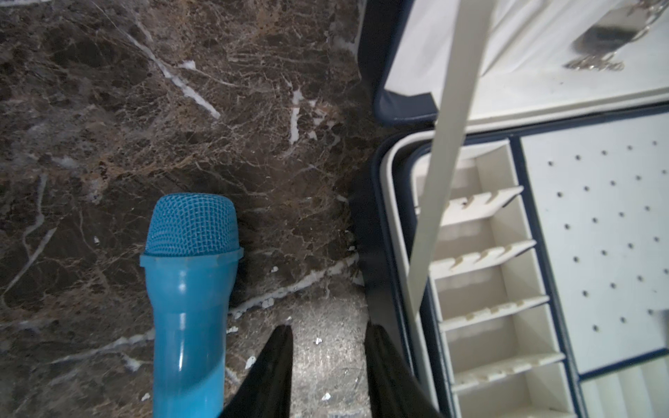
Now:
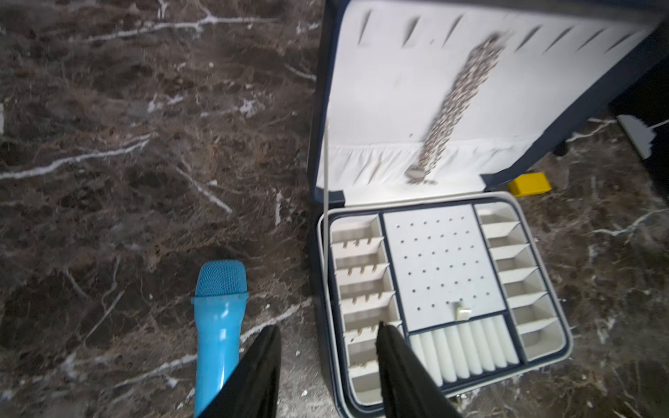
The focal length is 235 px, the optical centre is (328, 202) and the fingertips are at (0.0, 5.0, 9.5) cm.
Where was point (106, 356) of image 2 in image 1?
[36, 321]
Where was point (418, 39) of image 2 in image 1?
out of view
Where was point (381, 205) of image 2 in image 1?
[514, 120]
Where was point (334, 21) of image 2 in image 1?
out of view
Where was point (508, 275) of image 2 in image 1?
out of view
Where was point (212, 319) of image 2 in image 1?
[171, 293]
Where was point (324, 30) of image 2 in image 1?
out of view
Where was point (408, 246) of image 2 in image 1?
[571, 202]
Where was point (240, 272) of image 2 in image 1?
[222, 217]
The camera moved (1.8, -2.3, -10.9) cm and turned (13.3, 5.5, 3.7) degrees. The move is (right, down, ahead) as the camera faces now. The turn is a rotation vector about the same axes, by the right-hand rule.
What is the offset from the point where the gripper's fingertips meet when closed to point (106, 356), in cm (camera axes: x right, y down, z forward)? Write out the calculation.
Same point in image 1: (36, 321)
Lens distortion: small
Without the rotation = (36, 321) rotated by (-13.3, -5.5, -3.7) degrees = (-87, 457)
Parallax in x = -87 - 106 = -193 px
Pixels from centre = -87 - 328 = -415 px
Depth = (focal length · move right - pixels from centre · move ahead) / parallax = (235 · 1.8 - (-415) · (-10.9)) / (-193) = (423 - 4523.5) / (-193) = -4100.5 / (-193) = 21.2 cm
Right of the camera ≈ -20.1 cm
Down from the camera ≈ 13.1 cm
Offset = (right, down, depth) - fingertips = (-20.1, 13.1, 21.2) - (0.0, 5.0, 9.5) = (-20.1, 8.1, 11.7) cm
Between the fingers? no
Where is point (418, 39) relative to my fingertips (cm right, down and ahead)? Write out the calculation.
Same point in image 1: out of view, so can't triangulate
Depth by eye ≈ 13.4 cm
Right of the camera ≈ 5.2 cm
Down from the camera ≈ -8.7 cm
Offset = (right, down, depth) - fingertips = (5.2, -8.7, 13.4) - (0.0, 5.0, 9.5) = (5.2, -13.7, 3.9) cm
Between the fingers? no
